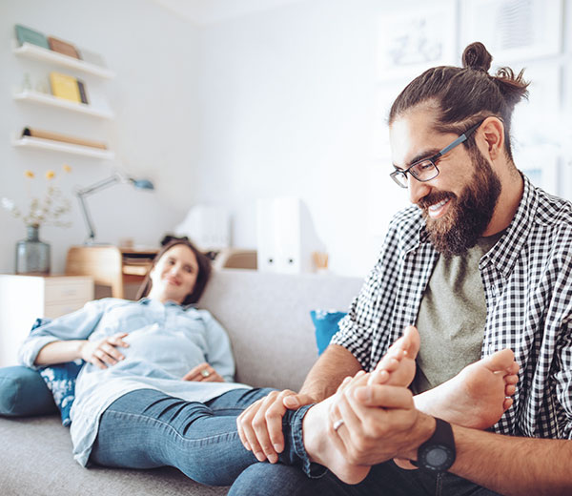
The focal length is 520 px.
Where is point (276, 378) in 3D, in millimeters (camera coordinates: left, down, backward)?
(31, 452, -1801)

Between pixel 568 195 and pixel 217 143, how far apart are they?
2552 millimetres

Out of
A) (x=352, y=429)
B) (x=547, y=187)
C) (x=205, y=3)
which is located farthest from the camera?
(x=205, y=3)

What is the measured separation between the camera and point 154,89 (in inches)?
154

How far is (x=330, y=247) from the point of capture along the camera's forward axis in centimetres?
361

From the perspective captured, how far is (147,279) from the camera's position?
2.12m

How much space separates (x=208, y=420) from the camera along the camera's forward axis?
111cm

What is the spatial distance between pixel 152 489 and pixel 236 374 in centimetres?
73

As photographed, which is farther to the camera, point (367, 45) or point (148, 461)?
point (367, 45)

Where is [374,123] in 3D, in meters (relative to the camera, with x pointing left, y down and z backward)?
(-0.58, -0.82, -3.43)

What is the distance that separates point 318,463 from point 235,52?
3.73 metres

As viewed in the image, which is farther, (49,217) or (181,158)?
(181,158)

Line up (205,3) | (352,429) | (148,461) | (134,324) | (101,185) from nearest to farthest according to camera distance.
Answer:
(352,429), (148,461), (134,324), (101,185), (205,3)

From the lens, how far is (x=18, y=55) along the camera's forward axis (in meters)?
2.96

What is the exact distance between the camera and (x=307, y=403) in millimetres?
1024

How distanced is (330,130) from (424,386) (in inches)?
106

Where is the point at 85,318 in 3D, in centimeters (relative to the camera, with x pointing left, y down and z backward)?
(70, 25, -181)

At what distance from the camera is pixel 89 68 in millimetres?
3229

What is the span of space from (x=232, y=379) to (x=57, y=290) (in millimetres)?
1327

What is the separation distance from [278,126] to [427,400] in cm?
317

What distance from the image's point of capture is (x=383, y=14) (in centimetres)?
339

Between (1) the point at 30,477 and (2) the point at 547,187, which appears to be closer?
(1) the point at 30,477

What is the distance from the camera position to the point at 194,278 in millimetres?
2025
